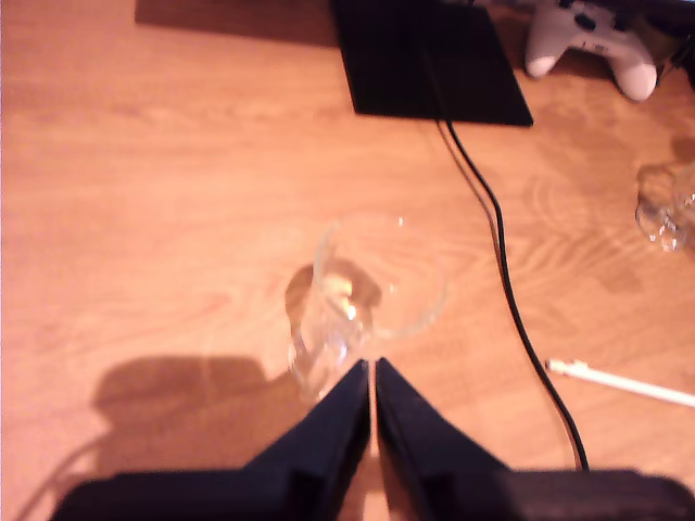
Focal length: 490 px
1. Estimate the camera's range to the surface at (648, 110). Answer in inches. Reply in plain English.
About 22.2 inches from the camera.
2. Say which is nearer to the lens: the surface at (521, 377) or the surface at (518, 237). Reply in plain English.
Looks like the surface at (521, 377).
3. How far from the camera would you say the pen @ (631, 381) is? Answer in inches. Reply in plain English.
14.3 inches or so.
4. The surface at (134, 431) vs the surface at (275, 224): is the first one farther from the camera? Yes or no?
No
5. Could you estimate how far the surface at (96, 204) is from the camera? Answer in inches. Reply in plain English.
Depth: 12.9 inches.
